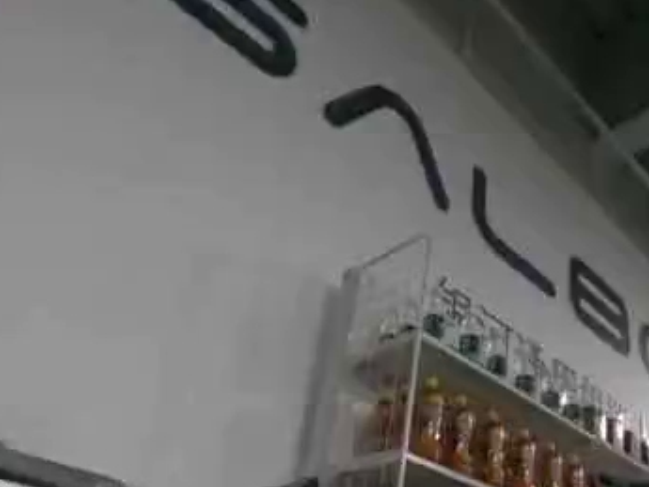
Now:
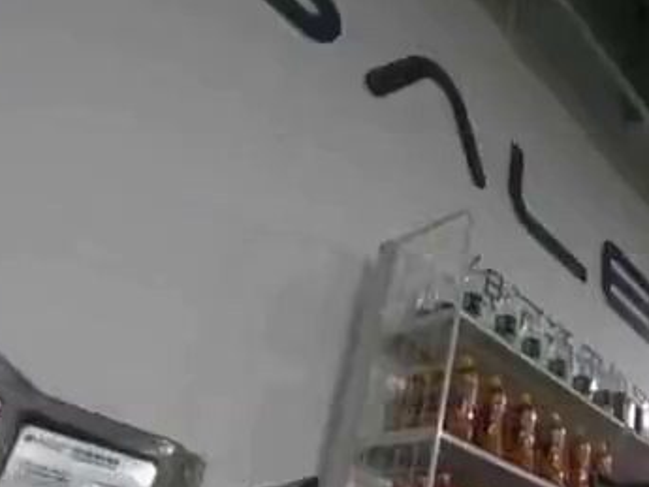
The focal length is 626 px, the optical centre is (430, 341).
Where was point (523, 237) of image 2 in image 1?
[491, 257]
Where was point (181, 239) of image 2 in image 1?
[140, 276]
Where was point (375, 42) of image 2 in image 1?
[333, 74]
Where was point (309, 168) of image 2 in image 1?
[268, 200]
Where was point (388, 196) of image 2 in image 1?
[350, 223]
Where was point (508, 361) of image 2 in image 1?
[474, 380]
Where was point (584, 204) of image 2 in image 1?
[548, 221]
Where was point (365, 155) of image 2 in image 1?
[325, 184]
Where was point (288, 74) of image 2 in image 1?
[245, 109]
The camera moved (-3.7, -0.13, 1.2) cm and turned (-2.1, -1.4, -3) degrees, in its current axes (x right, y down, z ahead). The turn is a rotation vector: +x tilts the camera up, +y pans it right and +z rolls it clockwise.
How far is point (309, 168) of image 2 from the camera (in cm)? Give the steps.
Match in image 1: (268, 200)
Lens distortion: small
With the camera's turn undone = (268, 200) rotated by (2.1, 1.4, 3) degrees = (291, 169)
Shift in x = 291 - 309 = -18 px
Pixels from centre = 291 - 430 = -139 px
Depth = (focal length * move right - pixels from centre * move ahead) / shift = (626 * (-3.7) - (-139) * 1.2) / (-18) = (-2316.2 - (-166.8)) / (-18) = -2149.4 / (-18) = 119.4 cm
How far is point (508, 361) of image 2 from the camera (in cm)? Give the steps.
Match in image 1: (474, 380)
Lens distortion: small
With the camera's turn undone = (474, 380) rotated by (2.1, 1.4, 3) degrees = (488, 360)
Shift in x = 488 - 508 = -20 px
Pixels from centre = 488 - 430 = 58 px
Depth = (focal length * move right - pixels from centre * move ahead) / shift = (626 * (-3.7) - 58 * 1.2) / (-20) = (-2316.2 - 69.6) / (-20) = -2385.8 / (-20) = 119.3 cm
